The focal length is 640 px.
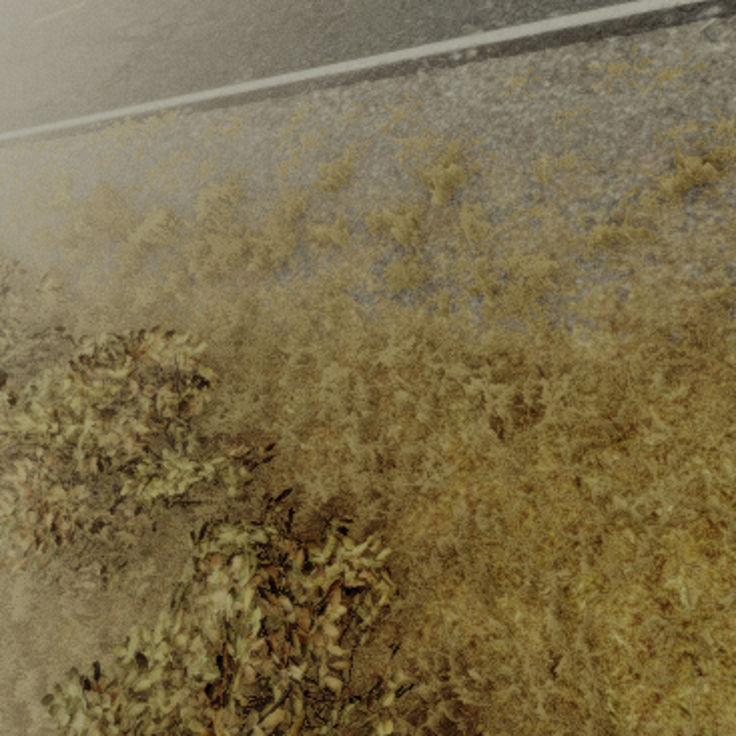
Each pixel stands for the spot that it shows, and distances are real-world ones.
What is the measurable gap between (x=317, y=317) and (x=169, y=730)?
443 centimetres

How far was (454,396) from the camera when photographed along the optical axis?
22.3 feet

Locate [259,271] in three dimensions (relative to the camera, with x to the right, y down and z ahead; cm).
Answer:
(-141, -125, 804)

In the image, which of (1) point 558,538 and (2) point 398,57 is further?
(2) point 398,57

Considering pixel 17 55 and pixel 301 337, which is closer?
pixel 301 337

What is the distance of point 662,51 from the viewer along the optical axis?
270 inches

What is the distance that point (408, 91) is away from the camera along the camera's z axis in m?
8.07

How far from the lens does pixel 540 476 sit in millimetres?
6061

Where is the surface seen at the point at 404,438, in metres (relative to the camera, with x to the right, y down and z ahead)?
(0.31, 0.67, 6.86)

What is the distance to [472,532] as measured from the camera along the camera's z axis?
20.6 feet

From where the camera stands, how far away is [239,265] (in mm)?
8362

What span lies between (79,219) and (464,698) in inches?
350

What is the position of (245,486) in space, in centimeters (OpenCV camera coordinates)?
(-140, 128, 722)

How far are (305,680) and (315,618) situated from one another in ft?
5.87

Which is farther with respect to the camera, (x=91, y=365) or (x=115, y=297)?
(x=115, y=297)

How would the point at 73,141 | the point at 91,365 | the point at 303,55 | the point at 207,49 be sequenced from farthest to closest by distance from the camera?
the point at 73,141 > the point at 207,49 > the point at 303,55 > the point at 91,365

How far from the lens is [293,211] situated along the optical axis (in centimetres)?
810

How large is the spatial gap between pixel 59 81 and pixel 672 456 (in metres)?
13.3

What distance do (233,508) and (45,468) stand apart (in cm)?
261

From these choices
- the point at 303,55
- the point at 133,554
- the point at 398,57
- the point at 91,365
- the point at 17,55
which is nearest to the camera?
the point at 91,365

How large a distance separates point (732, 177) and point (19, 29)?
16.6 meters

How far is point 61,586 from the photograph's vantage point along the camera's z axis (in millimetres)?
8107

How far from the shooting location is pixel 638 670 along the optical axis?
16.9 feet
